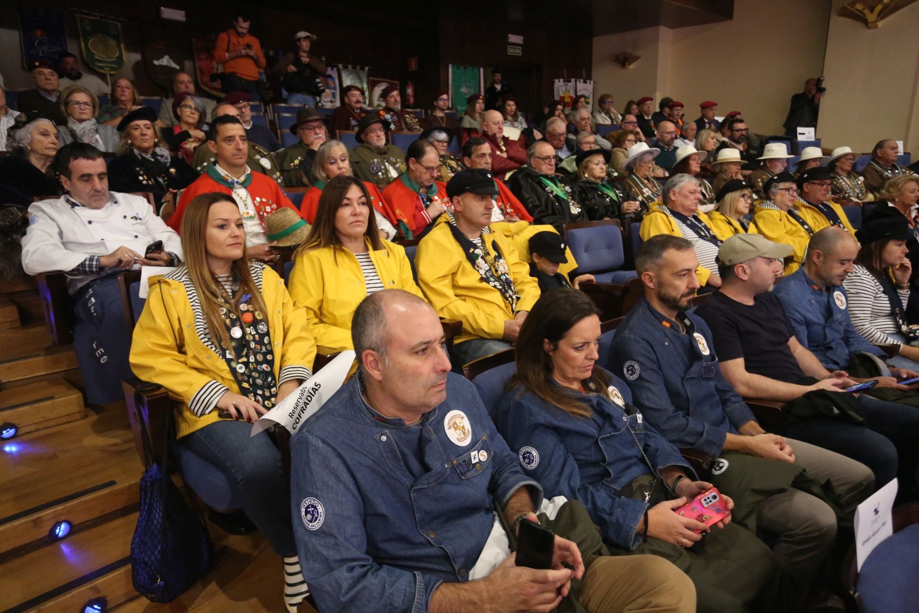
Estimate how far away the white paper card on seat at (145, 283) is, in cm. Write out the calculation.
Endpoints: (141, 269), (174, 269)
True span ≈ 10.4 cm
Apparent span = 174 - 141 = 33 px
Focal length ≈ 570 px
Depth = focal length * true span / apparent span = 570 * 10.4 / 33 = 179.6 cm
